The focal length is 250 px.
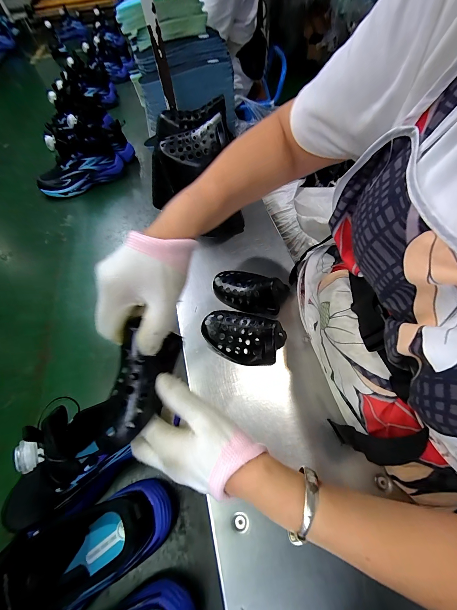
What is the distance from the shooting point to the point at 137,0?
558mm

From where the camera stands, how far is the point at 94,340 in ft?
1.525

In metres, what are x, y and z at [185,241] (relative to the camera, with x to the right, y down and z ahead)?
(-0.038, -0.056, 0.223)

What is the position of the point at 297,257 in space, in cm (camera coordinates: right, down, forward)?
(20.9, -14.4, 76.9)

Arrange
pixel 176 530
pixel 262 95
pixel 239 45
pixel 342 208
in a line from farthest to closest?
pixel 262 95, pixel 239 45, pixel 176 530, pixel 342 208

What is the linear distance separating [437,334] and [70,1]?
2.888m

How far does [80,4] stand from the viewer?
1.790 meters

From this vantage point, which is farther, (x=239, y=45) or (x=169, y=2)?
(x=239, y=45)

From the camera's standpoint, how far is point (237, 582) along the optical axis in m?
0.268

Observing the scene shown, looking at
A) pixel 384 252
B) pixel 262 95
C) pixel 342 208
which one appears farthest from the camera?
pixel 262 95

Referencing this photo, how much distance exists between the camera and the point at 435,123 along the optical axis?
0.158 meters

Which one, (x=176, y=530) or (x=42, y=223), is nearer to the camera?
(x=176, y=530)

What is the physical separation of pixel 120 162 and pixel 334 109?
0.661 metres

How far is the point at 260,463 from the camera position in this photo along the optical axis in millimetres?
214

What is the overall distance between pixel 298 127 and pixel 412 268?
0.623ft

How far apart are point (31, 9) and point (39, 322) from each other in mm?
2278

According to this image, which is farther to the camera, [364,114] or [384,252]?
[364,114]

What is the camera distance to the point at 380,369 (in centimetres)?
25.4

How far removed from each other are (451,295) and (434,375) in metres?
0.052

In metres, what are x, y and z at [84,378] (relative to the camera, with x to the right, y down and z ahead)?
(-0.247, 0.126, 0.434)

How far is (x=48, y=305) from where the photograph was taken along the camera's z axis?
1.657 ft

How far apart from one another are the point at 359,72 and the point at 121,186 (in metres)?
0.657

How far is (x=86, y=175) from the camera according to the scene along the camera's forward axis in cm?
66.8
